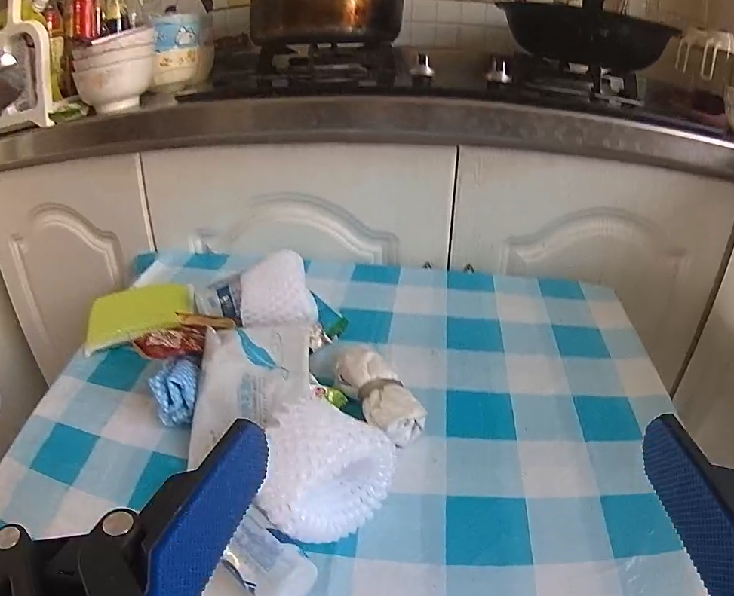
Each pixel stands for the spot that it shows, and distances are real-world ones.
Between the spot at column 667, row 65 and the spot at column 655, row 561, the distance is 39.1 inches.
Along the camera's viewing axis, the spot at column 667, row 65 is 30.2 inches out.
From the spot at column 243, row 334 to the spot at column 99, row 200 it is 15.8 inches.
